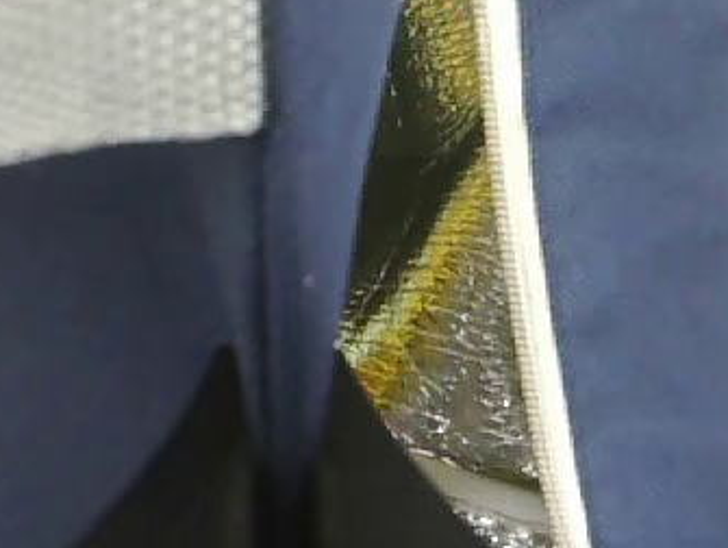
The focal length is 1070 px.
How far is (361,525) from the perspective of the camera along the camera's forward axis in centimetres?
8.4

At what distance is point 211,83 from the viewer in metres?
0.098

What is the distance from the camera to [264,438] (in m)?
0.098

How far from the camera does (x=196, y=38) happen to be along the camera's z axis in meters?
0.097

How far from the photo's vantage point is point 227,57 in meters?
0.098

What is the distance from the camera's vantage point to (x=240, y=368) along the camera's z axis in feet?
0.362

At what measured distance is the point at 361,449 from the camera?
0.315ft

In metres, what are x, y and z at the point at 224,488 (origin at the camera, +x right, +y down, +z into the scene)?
(-0.011, 0.017, 0.087)

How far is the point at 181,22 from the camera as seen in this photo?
97mm

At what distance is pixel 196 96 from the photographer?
98mm

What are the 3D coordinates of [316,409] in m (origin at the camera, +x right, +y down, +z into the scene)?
(-0.005, 0.013, 0.102)
